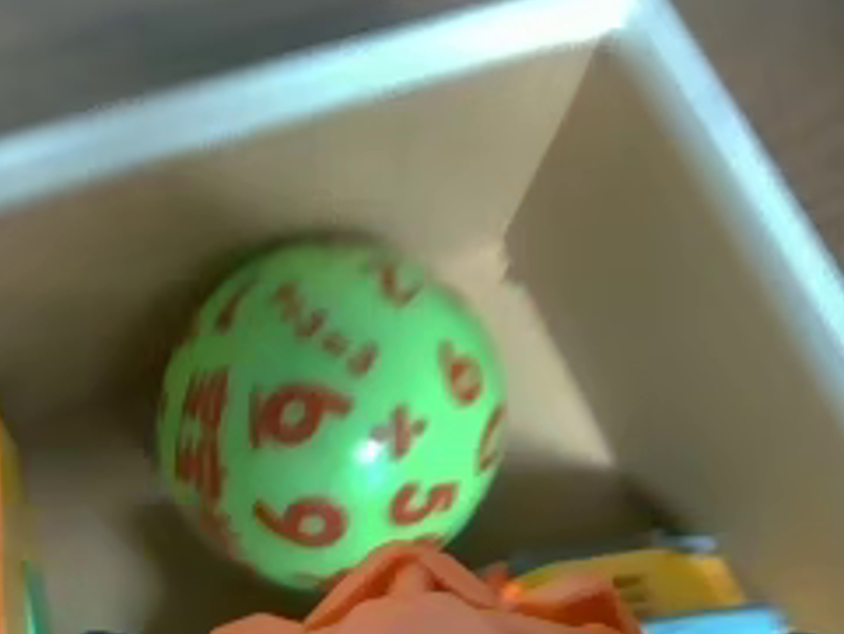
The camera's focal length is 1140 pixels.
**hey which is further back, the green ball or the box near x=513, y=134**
the box

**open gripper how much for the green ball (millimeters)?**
59 mm

